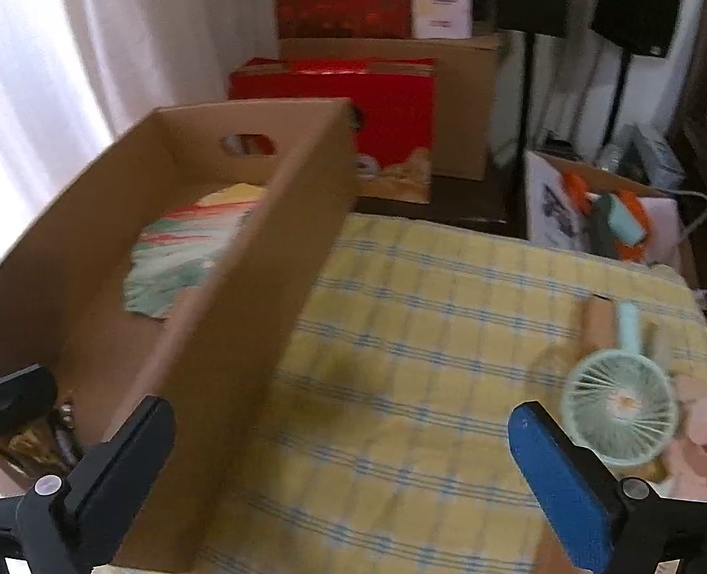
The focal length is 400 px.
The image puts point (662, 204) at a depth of 607mm.
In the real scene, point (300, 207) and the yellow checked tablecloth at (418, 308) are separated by 124mm, point to point.
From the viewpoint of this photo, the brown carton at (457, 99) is 606mm away.
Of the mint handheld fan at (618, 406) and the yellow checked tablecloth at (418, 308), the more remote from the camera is the yellow checked tablecloth.
